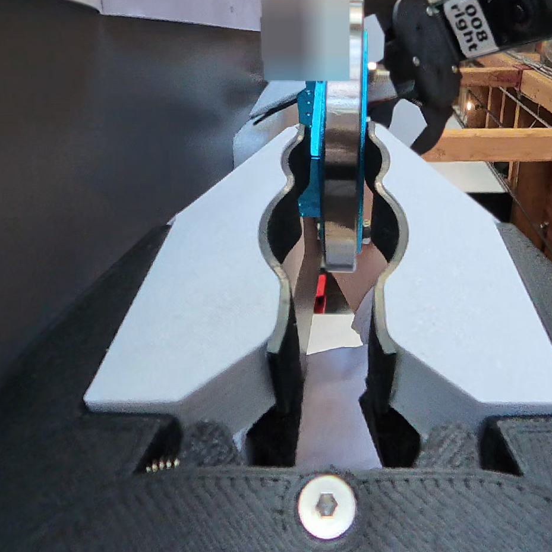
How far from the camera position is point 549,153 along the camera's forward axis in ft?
9.00

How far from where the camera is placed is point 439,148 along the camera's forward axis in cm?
286.9

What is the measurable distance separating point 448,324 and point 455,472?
0.02 m

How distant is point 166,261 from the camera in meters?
0.09

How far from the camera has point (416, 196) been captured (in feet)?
0.32

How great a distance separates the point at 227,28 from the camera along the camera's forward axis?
0.19 m

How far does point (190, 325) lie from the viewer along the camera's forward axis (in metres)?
0.08

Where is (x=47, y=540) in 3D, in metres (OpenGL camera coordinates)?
(-0.022, -0.025, -0.058)

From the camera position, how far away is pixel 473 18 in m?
0.25

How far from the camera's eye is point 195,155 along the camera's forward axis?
164 mm

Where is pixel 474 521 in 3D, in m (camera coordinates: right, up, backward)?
(0.021, -0.024, -0.053)

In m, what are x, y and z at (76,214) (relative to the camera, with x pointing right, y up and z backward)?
(-0.039, 0.014, -0.103)

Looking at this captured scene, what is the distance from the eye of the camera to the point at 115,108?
112mm
